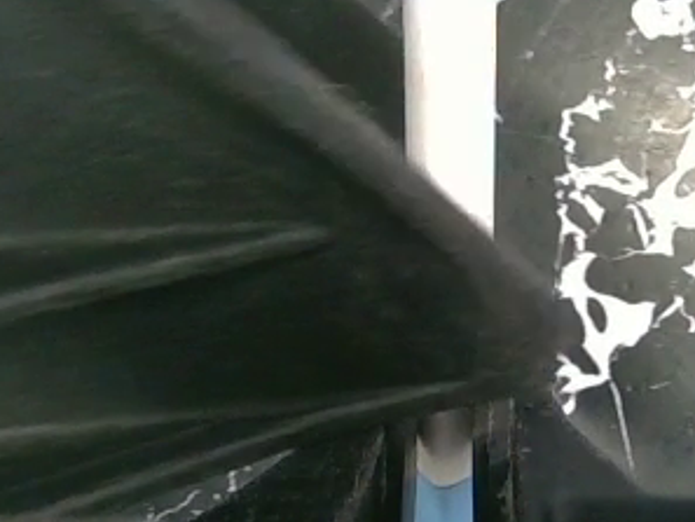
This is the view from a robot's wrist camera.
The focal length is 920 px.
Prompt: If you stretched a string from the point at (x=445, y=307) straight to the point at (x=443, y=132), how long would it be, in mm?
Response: I'd say 36 millimeters.

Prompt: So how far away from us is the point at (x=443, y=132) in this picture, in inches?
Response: The camera is 5.0 inches from the point at (x=443, y=132).

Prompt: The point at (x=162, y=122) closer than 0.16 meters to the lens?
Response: yes

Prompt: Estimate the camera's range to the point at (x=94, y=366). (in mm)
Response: Roughly 96 millimeters from the viewpoint.

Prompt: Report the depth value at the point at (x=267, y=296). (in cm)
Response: The point at (x=267, y=296) sits about 9.5 centimeters away.

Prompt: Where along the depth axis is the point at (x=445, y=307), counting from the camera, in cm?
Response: Maybe 10.0 centimeters.

